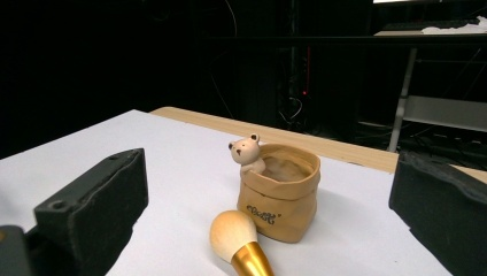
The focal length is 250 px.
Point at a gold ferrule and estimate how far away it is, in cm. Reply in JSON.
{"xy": [250, 263], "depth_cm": 20.9}
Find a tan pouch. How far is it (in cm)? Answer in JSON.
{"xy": [278, 192], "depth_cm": 22.1}
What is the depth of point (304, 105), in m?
1.73
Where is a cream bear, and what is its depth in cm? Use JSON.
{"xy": [244, 147], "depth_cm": 22.8}
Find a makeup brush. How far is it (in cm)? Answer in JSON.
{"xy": [233, 243], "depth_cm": 22.4}
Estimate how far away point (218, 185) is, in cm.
33.8
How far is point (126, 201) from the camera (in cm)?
7.6
